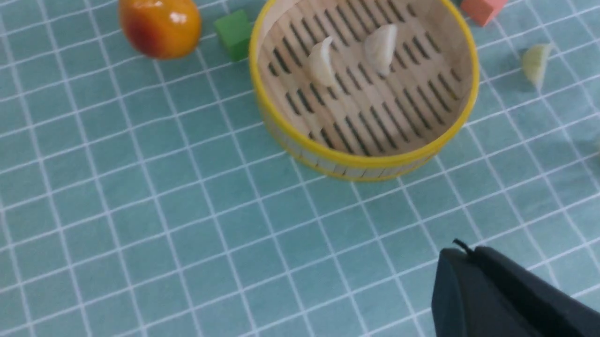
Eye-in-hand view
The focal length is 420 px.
Reading this photo right to left, which comes first, the small green cube @ [232, 26] or the white dumpling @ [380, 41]?
[1] the small green cube
[2] the white dumpling
-> [2] the white dumpling
If the column index for the small green cube @ [232, 26] were accidentally copied from the white dumpling, would it be too large or too small, with columns numbered left to right?
[1] too small
[2] too large
-> [2] too large
